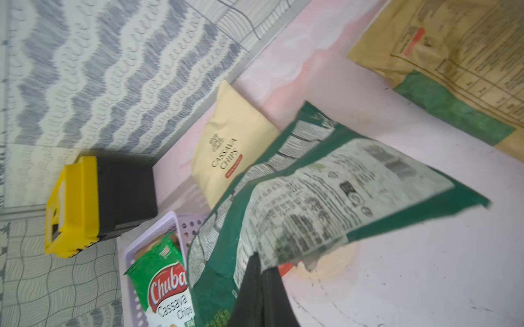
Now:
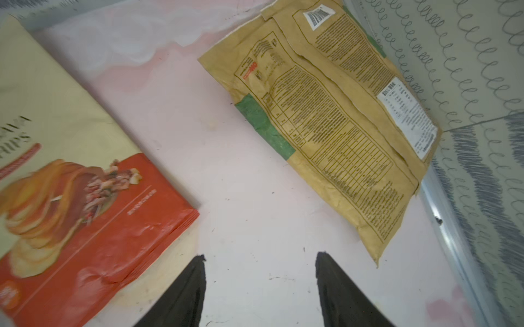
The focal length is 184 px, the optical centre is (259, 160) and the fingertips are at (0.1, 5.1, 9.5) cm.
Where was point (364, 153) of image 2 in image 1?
out of view
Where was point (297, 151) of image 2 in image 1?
[519, 130]
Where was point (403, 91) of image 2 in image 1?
out of view
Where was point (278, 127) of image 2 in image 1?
[473, 101]
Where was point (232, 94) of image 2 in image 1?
[390, 77]
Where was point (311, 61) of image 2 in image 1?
out of view
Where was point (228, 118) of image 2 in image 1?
[385, 106]
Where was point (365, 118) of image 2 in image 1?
out of view
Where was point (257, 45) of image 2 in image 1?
[422, 6]
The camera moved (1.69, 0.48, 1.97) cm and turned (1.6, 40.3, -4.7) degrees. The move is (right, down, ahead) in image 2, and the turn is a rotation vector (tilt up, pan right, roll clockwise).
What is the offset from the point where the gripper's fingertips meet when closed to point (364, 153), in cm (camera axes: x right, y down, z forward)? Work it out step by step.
In image 1: out of view, so can't triangulate
Depth by eye: about 20.8 cm
Right of the camera = (x - centre x) * depth / focal length = (364 - 259) * 20.8 / 184 = 11.9 cm
Down from the camera = (y - centre y) * depth / focal length = (153 - 160) * 20.8 / 184 = -0.8 cm
Offset = (right, down, depth) - fingertips = (11.9, -0.8, 20.8) - (0.1, 5.1, 9.5) = (11.8, -5.9, 11.3) cm
Between the fingers? no
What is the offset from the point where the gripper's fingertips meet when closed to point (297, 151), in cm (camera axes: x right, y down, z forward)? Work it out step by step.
In image 1: (519, 130)
Lens distortion: small
With the camera's turn undone = (519, 130) rotated by (-1.6, -40.3, 4.7) degrees = (307, 155)
Shift in x = 307 - 297 = 10 px
Pixels from centre = 307 - 259 = 48 px
Depth = (focal length * move right - pixels from centre * move ahead) / shift = (184 * 1.69 - 48 * 1.97) / 10 = (310.96 - 94.56) / 10 = 216.4 / 10 = 21.6 cm
Right of the camera = (x - centre x) * depth / focal length = (297 - 259) * 21.6 / 184 = 4.5 cm
Down from the camera = (y - centre y) * depth / focal length = (151 - 160) * 21.6 / 184 = -1.1 cm
Offset = (right, down, depth) - fingertips = (4.5, -1.1, 21.6) - (0.1, 5.1, 9.5) = (4.4, -6.2, 12.1) cm
Between the fingers? no
